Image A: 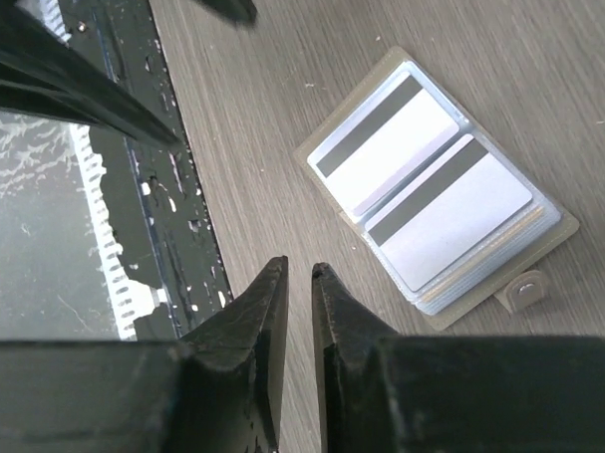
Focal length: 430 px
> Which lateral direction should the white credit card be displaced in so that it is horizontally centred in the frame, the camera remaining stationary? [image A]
Left.
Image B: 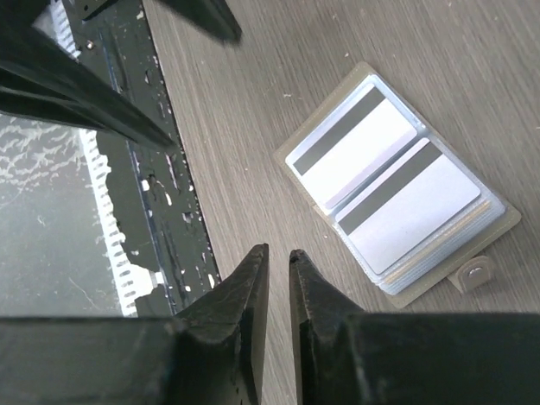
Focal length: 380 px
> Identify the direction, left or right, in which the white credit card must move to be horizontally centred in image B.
Left.
